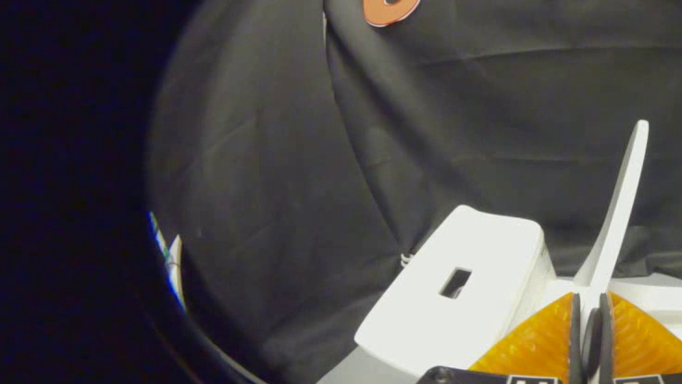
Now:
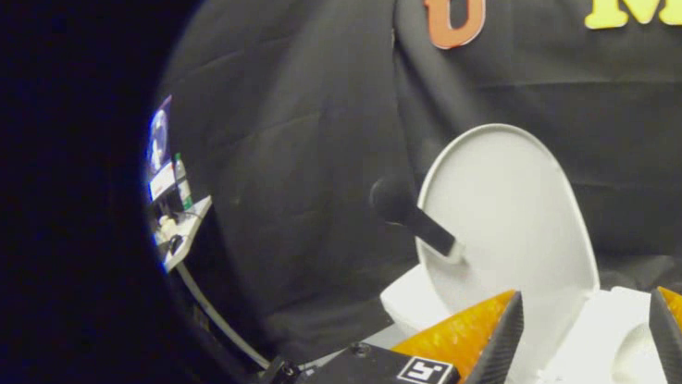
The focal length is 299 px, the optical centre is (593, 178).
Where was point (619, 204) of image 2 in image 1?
[586, 179]
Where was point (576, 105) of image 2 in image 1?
[531, 75]
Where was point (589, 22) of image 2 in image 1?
out of view
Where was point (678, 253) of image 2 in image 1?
[652, 224]
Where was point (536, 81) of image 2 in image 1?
[484, 52]
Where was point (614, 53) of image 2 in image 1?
[575, 17]
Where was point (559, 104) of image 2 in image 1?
[512, 75]
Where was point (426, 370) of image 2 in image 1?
on the gripper
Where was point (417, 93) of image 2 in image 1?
[357, 78]
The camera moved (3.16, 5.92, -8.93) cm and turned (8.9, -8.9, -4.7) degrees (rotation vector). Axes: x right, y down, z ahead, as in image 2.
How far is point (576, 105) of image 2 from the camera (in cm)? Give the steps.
In image 1: (531, 75)
Lens distortion: too large to triangulate
Depth by eye ≈ 99.1 cm
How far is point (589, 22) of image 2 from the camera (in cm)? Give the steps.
In image 1: out of view, so can't triangulate
Depth by eye ≈ 82.3 cm
